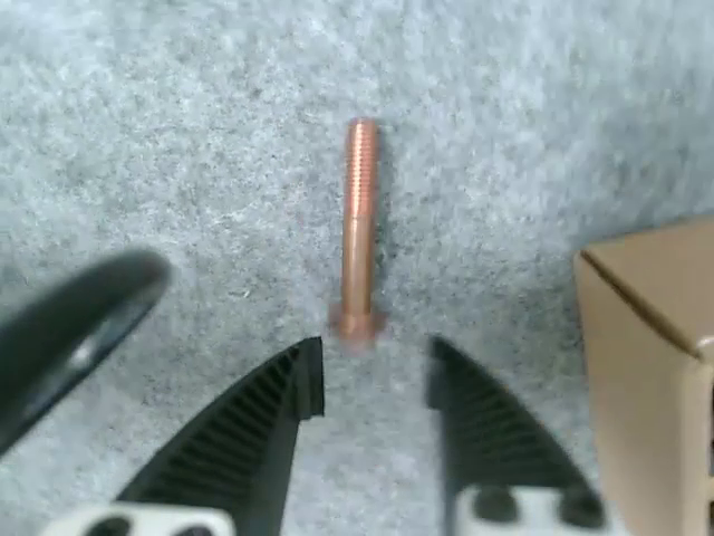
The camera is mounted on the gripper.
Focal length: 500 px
Tell me if the spot at x=547, y=394 is farther away than the spot at x=667, y=91. Reply YES or NO. YES.
How far into the scene is the spot at x=147, y=107, counting from the camera? Tell me briefly. 6.2 inches, roughly.
Depth estimate for the spot at x=248, y=300, please. Tell me briefly. The camera is 7.3 inches from the spot at x=248, y=300.
Next, the distance between the spot at x=147, y=107 and the spot at x=248, y=300. Tell me briefly. Looks like 2.9 inches.
So how far away from us is the spot at x=365, y=87 in this picture? Tell me briefly. It's roughly 6.0 inches from the lens.
The spot at x=547, y=394 from the spot at x=365, y=87, distance? Tell me briefly. They're about 5.5 inches apart.
How much distance separates the camera from the spot at x=125, y=84? Tell me briefly. About 6.0 inches.
